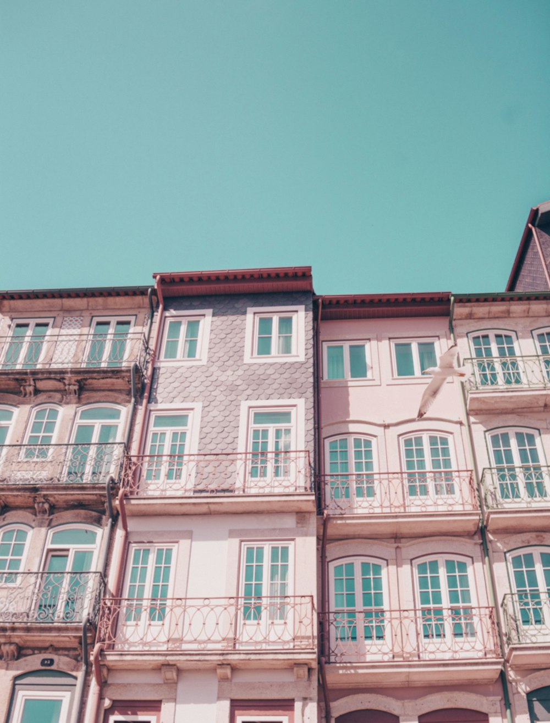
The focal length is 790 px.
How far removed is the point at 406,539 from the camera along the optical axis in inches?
739

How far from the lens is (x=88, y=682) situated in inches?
652

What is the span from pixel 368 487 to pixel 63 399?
8.34 m

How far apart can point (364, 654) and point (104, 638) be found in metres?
5.57

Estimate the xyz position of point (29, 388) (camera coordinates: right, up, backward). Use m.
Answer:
(-6.56, -0.71, -21.23)

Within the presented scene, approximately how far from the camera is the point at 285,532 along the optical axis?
59.7 ft

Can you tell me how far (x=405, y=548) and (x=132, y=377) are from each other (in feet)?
26.6

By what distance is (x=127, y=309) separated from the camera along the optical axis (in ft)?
75.6

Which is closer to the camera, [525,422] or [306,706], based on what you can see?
[306,706]

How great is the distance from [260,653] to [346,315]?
10.2m

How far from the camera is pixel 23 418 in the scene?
68.4ft

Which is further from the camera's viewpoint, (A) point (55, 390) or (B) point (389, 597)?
(A) point (55, 390)

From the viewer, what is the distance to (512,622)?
55.4 feet

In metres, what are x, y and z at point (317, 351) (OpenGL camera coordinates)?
(1.19, 0.28, -22.19)

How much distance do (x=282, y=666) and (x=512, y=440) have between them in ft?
26.7

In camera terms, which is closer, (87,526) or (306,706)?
(306,706)

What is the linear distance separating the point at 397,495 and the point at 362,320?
5721 millimetres

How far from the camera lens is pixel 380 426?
20.7 meters

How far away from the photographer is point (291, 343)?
2173 cm

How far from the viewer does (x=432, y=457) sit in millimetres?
20141

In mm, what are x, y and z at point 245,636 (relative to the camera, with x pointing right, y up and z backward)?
(-625, -5850, -16844)
